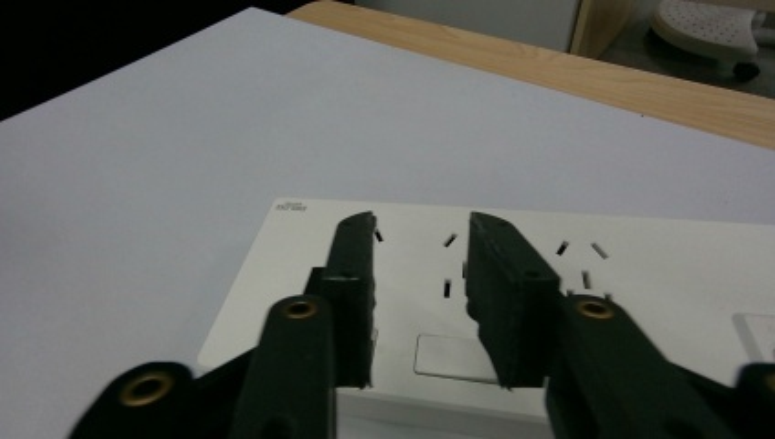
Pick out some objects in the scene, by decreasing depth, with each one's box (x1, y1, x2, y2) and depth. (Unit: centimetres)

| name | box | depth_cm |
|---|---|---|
| white plastic chair | [651, 0, 775, 82] | 131.1 |
| white power strip | [199, 199, 775, 437] | 13.8 |

